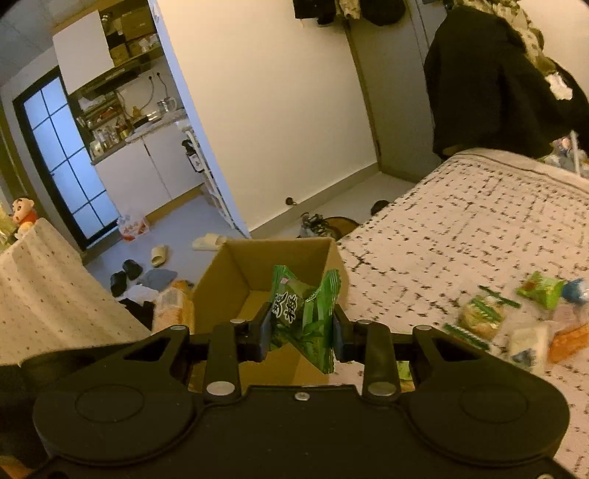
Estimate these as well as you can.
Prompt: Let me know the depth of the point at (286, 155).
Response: about 1305 mm

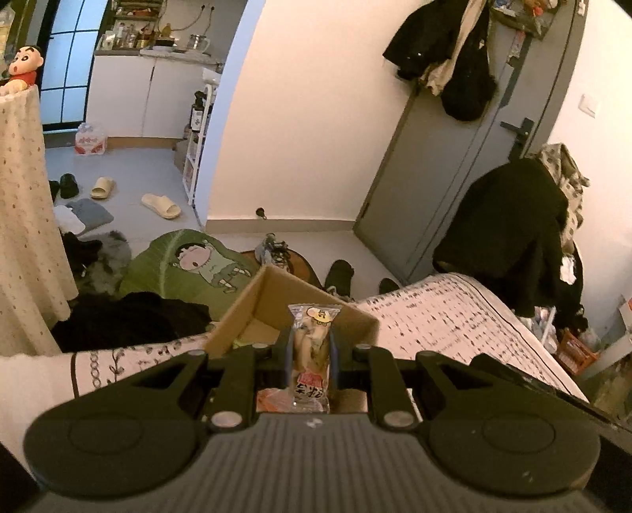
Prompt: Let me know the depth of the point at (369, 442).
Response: about 51 mm

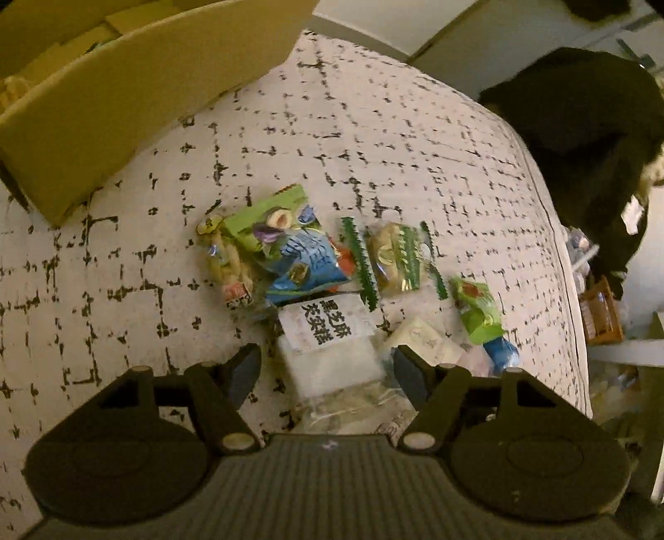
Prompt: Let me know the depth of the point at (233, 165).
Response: about 174 mm

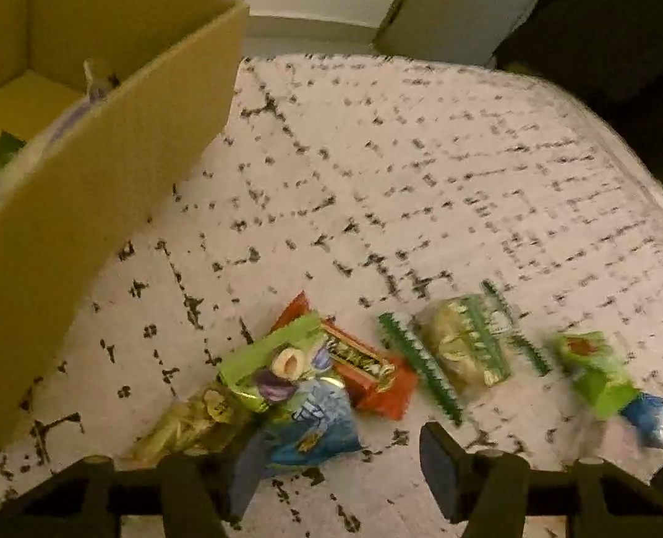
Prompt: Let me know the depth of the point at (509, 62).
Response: about 602 mm

